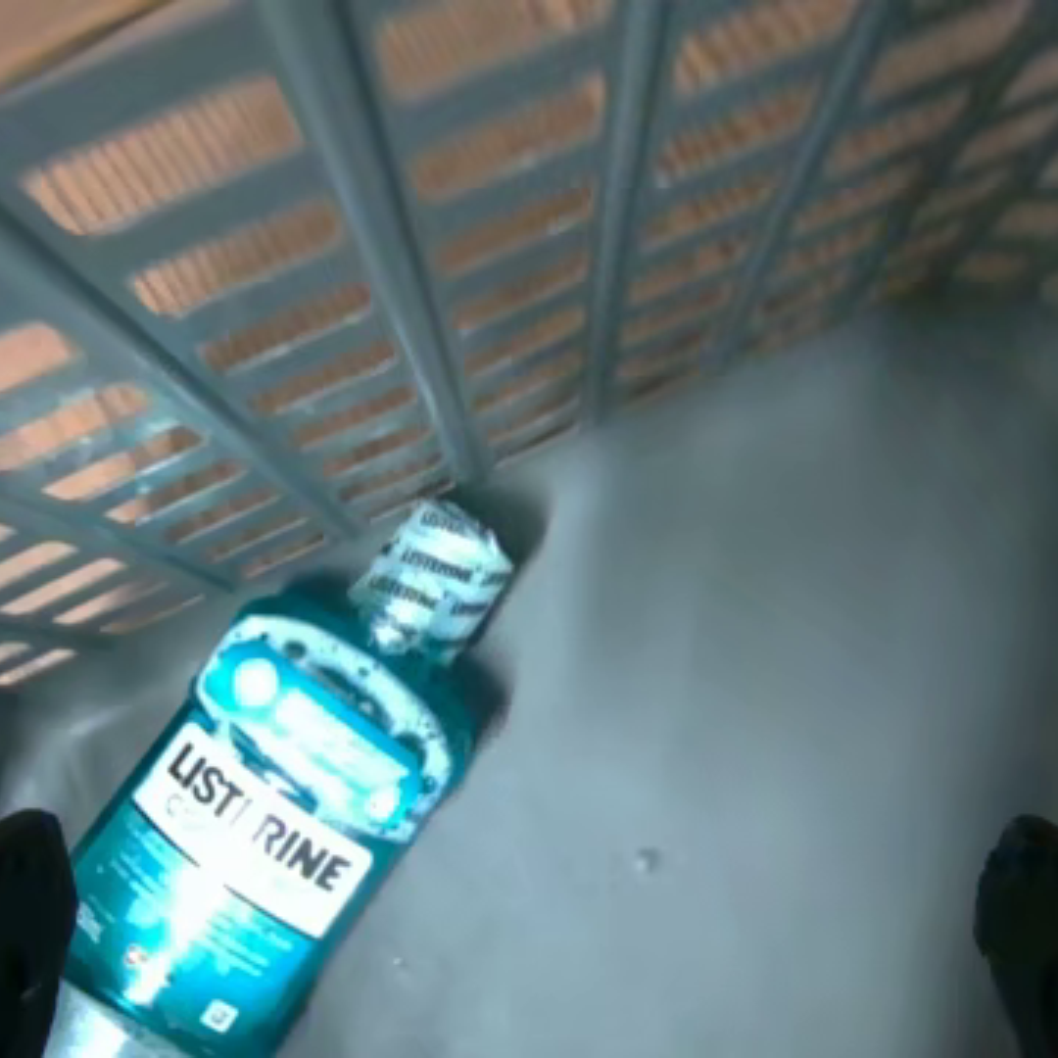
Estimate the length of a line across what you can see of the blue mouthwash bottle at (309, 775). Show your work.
Actual span ~ 6.7 cm
Endpoints: (188, 693), (407, 842)
Apparent span = sqrt((407 - 188)**2 + (842 - 693)**2) = 265 px
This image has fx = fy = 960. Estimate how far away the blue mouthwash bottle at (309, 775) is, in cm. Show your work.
Distance = focal length * actual span / apparent span = 960 * 6.7 / 265 = 24.3 cm
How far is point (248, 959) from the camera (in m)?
0.230
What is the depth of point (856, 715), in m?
0.267
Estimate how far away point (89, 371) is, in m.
0.125
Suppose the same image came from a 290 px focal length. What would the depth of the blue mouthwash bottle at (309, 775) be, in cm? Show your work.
Distance = focal length * actual span / apparent span = 290 * 6.7 / 265 = 7.3 cm
